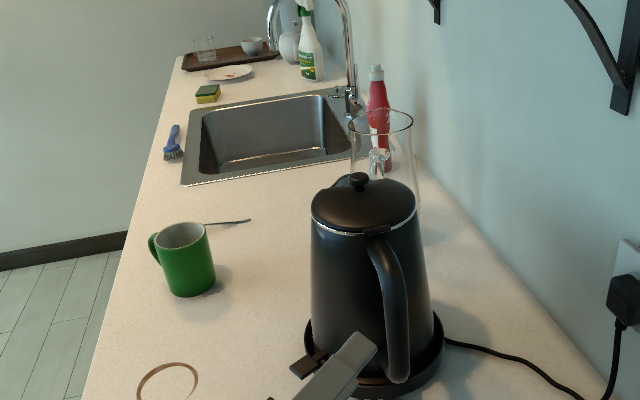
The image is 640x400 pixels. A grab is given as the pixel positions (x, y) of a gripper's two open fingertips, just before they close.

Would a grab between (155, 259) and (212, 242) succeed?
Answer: Yes

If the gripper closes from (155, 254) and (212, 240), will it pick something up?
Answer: Yes

